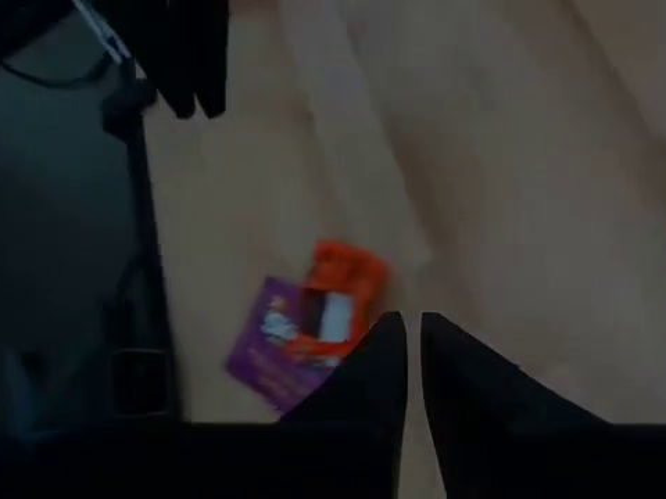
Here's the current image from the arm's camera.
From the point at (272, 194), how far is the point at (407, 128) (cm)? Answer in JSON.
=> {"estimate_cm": 10.5}
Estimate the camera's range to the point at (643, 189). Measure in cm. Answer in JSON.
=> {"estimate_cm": 22.3}
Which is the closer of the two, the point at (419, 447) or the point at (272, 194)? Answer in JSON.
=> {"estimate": "point at (419, 447)"}
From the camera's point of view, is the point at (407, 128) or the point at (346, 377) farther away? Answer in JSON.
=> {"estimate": "point at (407, 128)"}
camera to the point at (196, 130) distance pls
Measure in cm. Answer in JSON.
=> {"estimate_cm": 37.6}
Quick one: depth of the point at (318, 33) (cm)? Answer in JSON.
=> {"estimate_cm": 34.7}
